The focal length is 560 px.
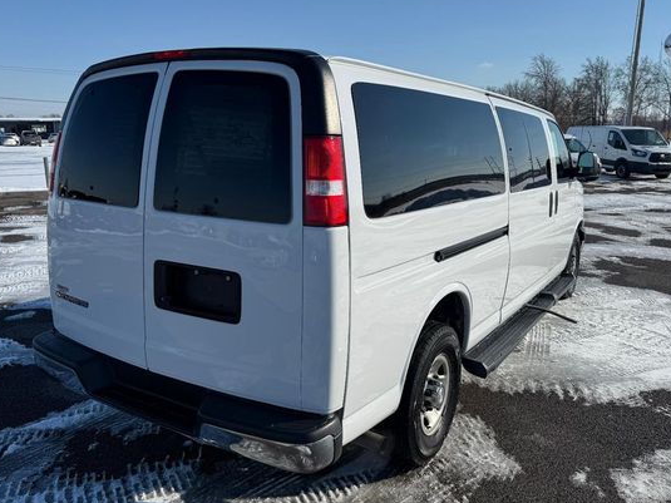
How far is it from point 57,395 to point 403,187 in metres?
3.02

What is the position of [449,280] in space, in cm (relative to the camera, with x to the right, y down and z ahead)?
(65, 16, 321)

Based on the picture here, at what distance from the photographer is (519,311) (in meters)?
4.99

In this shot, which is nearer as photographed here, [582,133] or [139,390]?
[139,390]

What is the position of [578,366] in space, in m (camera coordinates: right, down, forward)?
(2.05, 0.97, 4.79)

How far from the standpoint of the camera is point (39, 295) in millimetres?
6353

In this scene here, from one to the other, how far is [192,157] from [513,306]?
119 inches

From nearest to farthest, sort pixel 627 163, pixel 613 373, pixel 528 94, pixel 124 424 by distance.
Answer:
pixel 124 424, pixel 613 373, pixel 627 163, pixel 528 94

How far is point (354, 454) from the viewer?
3434 millimetres

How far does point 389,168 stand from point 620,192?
19.2 m

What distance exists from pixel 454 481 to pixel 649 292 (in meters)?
5.17

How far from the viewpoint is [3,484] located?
3016mm

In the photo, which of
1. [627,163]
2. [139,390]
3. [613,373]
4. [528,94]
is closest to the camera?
[139,390]

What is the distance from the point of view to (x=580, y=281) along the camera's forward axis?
25.0ft

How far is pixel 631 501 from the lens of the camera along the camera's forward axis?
3.05 metres

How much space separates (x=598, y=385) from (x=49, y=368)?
392 cm

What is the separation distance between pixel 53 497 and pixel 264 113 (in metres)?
2.27

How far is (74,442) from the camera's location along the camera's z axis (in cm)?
345

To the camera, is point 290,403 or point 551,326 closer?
point 290,403

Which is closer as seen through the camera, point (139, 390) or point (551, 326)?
point (139, 390)

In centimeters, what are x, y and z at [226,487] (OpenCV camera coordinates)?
(-59, 128, 304)

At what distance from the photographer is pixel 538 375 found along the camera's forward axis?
4.61 meters

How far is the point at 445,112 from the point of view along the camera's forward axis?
331cm
